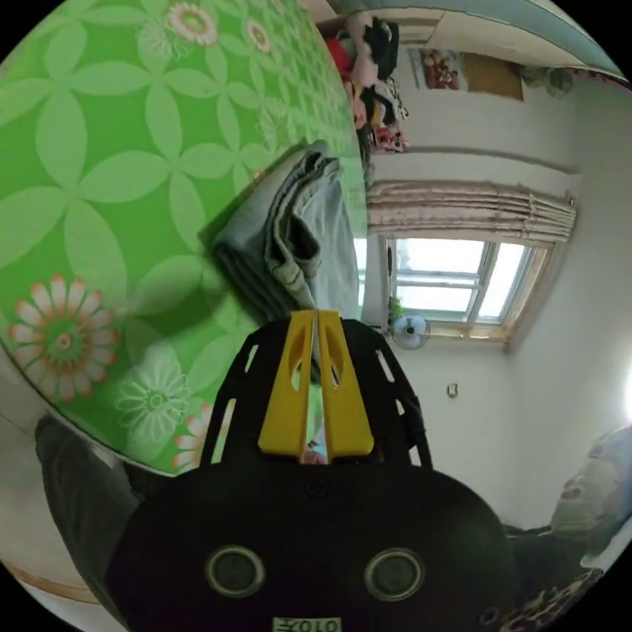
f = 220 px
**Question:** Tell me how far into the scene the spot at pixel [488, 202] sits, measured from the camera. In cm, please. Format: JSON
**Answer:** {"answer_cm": 161.9}

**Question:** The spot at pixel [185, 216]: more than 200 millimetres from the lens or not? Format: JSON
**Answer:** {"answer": false}

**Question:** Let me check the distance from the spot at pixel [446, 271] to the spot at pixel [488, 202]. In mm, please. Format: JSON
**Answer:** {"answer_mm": 1453}

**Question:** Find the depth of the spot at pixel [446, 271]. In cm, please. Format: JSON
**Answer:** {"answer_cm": 298.0}

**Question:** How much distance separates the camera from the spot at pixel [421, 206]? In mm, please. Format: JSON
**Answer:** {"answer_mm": 1843}

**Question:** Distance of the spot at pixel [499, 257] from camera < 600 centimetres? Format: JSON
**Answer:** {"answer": true}

